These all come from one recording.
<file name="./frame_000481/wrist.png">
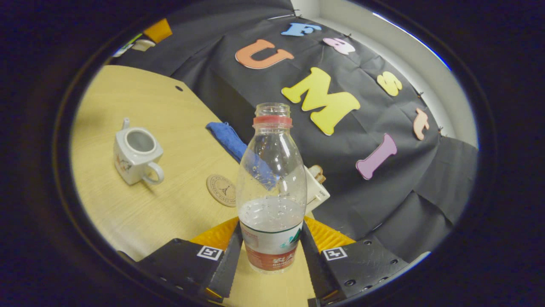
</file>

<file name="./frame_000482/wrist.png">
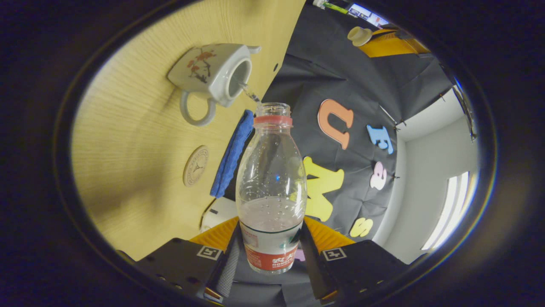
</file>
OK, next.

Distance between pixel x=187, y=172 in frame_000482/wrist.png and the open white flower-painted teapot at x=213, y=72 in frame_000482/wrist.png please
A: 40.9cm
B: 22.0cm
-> B
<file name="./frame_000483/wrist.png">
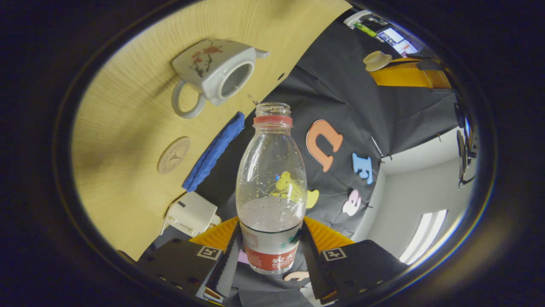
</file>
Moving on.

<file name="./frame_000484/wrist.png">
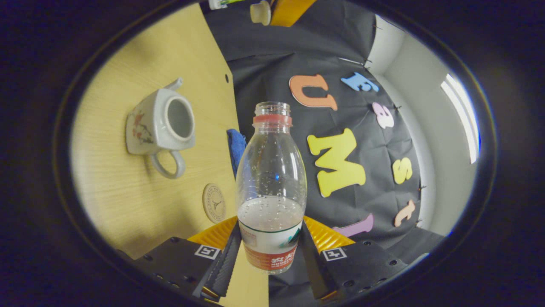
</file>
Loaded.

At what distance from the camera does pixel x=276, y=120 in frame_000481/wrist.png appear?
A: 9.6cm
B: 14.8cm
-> A
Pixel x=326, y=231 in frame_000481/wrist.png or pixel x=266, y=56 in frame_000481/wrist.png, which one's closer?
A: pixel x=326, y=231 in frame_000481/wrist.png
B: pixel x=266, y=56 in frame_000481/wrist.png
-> A
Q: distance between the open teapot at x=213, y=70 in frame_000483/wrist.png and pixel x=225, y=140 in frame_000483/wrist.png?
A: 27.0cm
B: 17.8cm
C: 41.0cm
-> C
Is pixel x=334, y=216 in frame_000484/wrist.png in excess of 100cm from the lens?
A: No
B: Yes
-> A
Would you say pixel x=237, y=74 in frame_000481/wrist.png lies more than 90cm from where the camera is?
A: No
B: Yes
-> A
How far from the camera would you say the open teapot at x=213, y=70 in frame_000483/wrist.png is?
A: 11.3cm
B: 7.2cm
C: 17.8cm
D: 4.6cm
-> B
